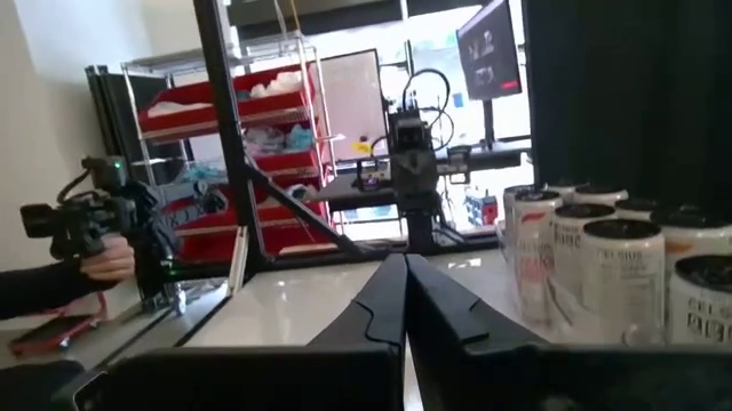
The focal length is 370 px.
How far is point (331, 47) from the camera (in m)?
3.433
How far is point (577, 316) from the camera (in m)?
0.293
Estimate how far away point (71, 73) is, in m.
2.483
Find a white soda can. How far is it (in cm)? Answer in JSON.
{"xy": [573, 216], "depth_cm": 33.6}
